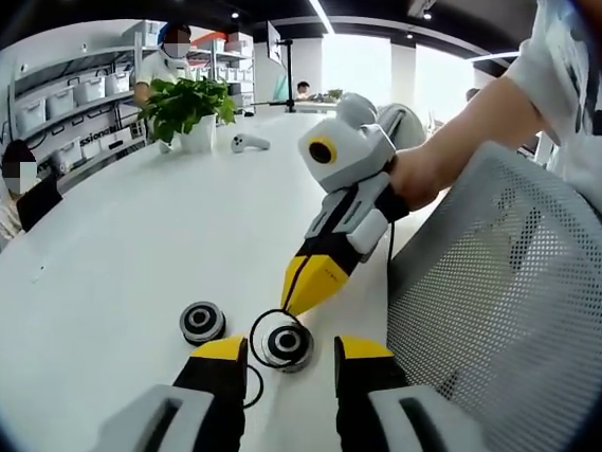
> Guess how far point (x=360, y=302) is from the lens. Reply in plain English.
Maybe 0.211 metres.
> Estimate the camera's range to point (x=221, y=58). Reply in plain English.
2.962 metres, roughly.
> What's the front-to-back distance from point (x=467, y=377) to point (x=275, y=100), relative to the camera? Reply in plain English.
Approximately 1.661 metres.
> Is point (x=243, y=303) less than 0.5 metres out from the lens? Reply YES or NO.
YES
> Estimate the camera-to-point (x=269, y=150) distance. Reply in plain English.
Somewhere near 0.660 metres.
